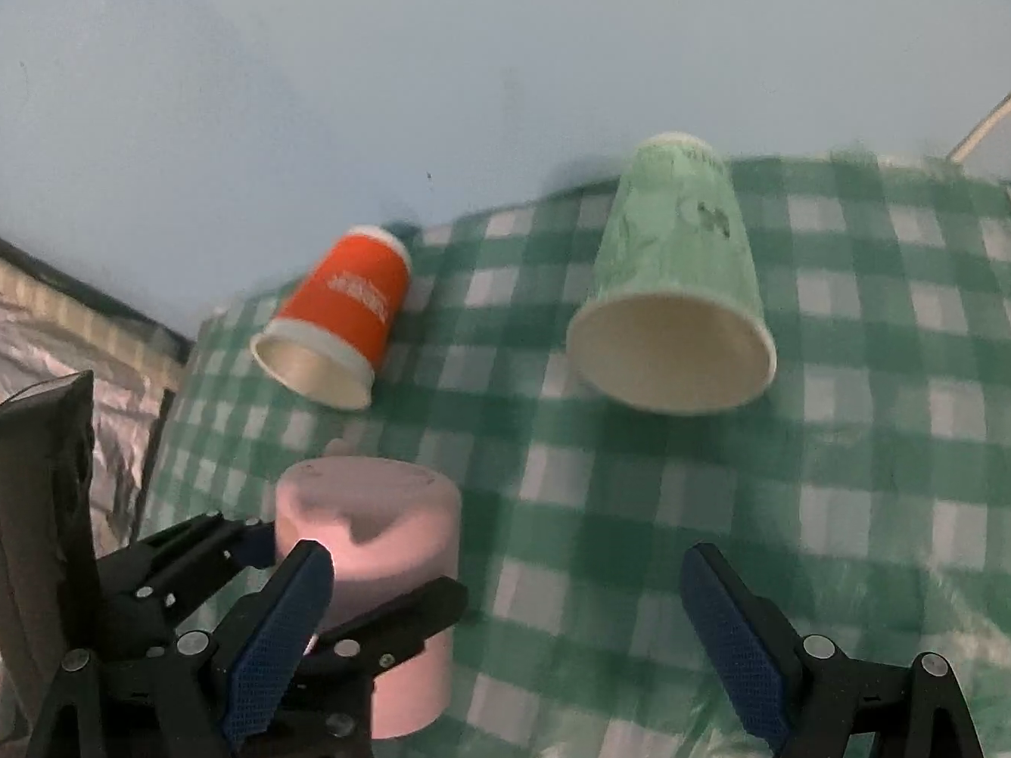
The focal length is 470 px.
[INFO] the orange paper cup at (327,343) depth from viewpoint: 250 mm.
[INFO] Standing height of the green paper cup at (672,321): 83 mm.
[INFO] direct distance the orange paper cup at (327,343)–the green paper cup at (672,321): 187 mm.
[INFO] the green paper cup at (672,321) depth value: 217 mm.
